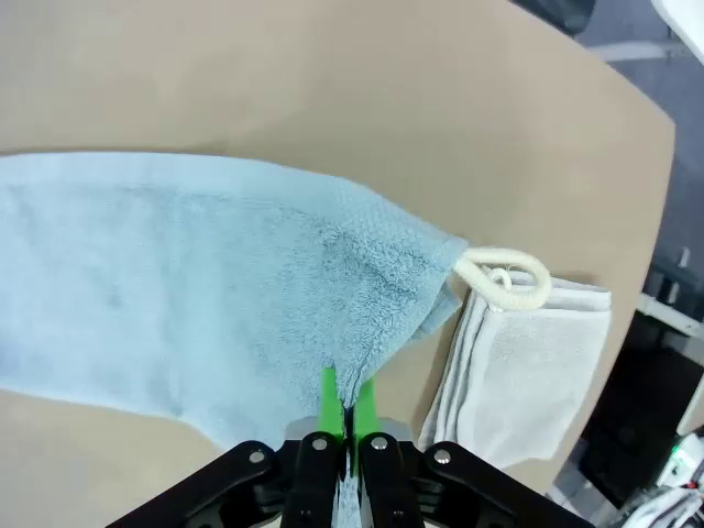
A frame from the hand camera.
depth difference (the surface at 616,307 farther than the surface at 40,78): 0.195 m
